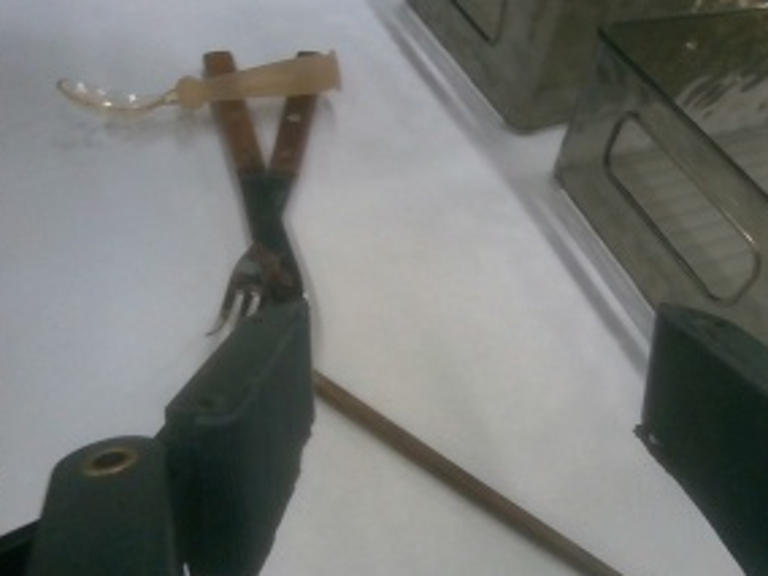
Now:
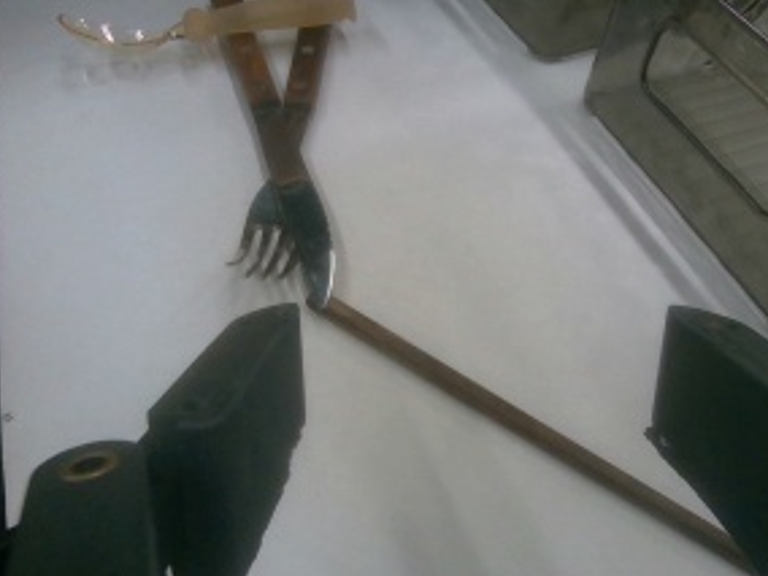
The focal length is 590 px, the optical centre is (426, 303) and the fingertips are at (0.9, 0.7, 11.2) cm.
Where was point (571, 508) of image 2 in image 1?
out of view
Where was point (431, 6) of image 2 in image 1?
[413, 76]
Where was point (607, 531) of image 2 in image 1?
out of view
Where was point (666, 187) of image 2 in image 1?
[626, 262]
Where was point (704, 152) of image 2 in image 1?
[657, 233]
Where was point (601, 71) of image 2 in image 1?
[570, 147]
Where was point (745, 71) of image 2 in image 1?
[690, 167]
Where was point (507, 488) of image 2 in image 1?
[461, 554]
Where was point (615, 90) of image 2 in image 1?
[582, 166]
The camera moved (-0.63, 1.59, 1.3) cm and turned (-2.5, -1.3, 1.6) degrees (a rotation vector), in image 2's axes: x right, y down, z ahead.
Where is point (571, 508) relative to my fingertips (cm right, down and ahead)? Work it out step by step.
Same point in image 1: out of view, so can't triangulate
Depth ~ 17.2 cm
Right of the camera = (x - centre x) * depth / focal length = (571 - 426) * 17.2 / 590 = 4.2 cm
Down from the camera = (y - centre y) * depth / focal length = (508 - 303) * 17.2 / 590 = 6.0 cm
Offset = (right, down, depth) - fingertips = (4.2, 6.0, 17.2) - (0.9, 0.7, 11.2) = (3.3, 5.3, 6.0) cm
Is that point where the fingertips would close? no
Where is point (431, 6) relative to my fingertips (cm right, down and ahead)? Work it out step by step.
Same point in image 1: (413, 76)
Lens distortion: small
Corrected for the turn = (413, 76) rotated by (2.5, 1.3, -1.6) degrees = (419, 46)
Shift in y = 46 - 6 = 40 px
Pixels from centre = 46 - 303 = -257 px
Depth = (focal length * move down - pixels from centre * move ahead) / shift = (590 * 1.59 - (-257) * 1.3) / 40 = (938.1 - (-334.1)) / 40 = 1272.2 / 40 = 31.8 cm
Right of the camera = (x - centre x) * depth / focal length = (431 - 426) * 31.8 / 590 = 0.3 cm
Down from the camera = (y - centre y) * depth / focal length = (6 - 303) * 31.8 / 590 = -16.0 cm
Offset = (right, down, depth) - fingertips = (0.3, -16.0, 31.8) - (0.9, 0.7, 11.2) = (-0.6, -16.7, 20.6) cm
Is that point where the fingertips would close? no
